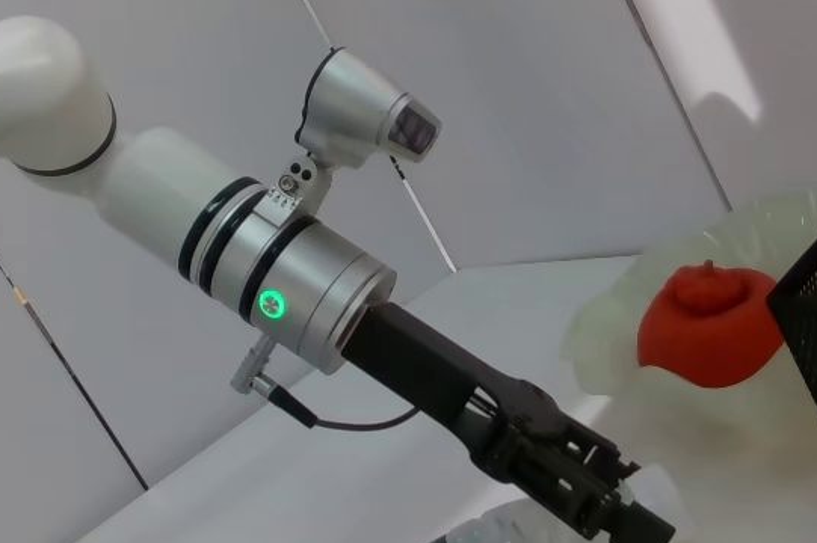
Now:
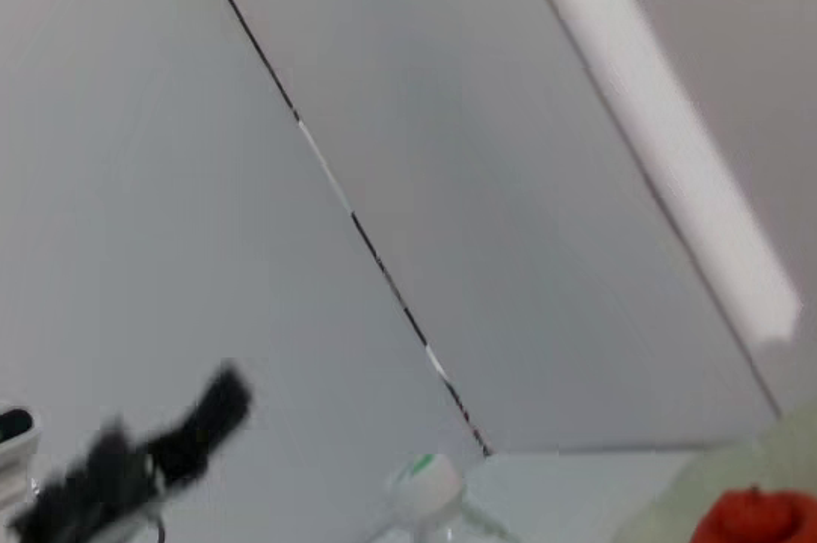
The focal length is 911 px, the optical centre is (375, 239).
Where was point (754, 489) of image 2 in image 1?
[709, 264]
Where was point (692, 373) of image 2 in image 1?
[652, 177]
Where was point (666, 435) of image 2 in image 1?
[624, 239]
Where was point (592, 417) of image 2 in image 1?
[554, 226]
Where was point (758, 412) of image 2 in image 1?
[712, 211]
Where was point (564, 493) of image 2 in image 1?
[525, 296]
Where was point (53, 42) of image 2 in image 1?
out of view
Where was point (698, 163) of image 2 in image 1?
out of view
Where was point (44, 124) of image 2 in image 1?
out of view
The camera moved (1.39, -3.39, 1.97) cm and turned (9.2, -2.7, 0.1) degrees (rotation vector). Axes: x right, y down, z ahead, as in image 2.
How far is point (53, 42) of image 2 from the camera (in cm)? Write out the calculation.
In image 1: out of view, so can't triangulate
Depth ~ 89.1 cm
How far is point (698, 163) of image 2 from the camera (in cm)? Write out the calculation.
In image 1: out of view, so can't triangulate
Depth ~ 59.7 cm
